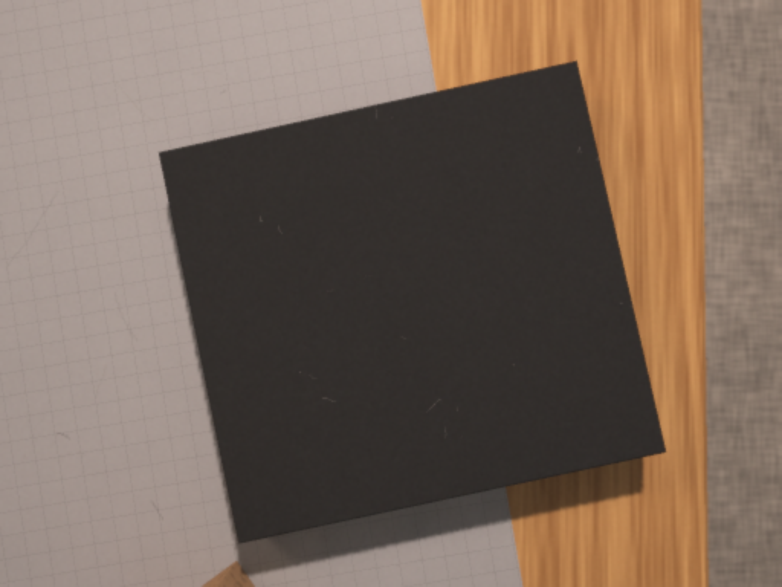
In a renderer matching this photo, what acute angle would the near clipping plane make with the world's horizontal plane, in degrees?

3

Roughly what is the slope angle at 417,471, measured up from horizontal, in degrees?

0

